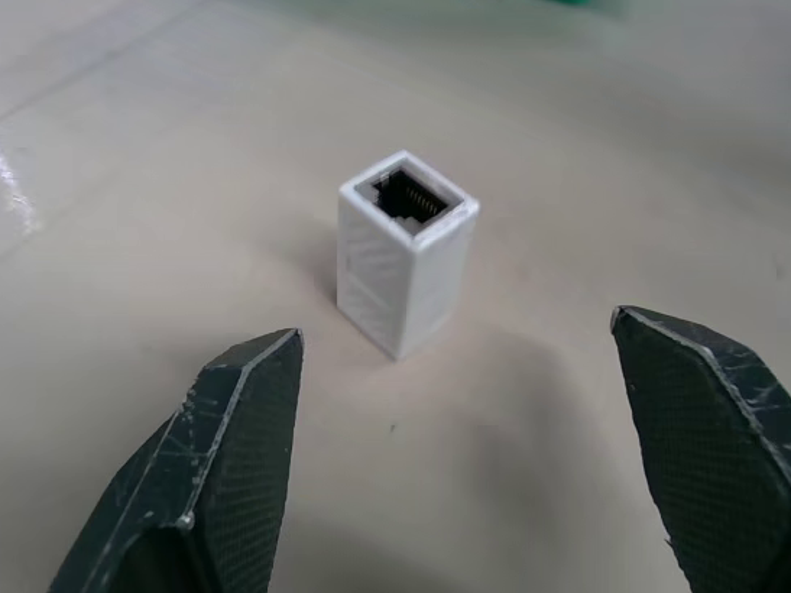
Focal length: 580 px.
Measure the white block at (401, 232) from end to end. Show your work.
Actual size ≈ 3.7 cm
Edges: (376, 343), (418, 159)
Size in the image = √((418 − 376)² + (343 − 159)²) = 189 px
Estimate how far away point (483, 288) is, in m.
0.130
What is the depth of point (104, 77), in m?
0.167
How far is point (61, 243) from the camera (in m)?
0.127
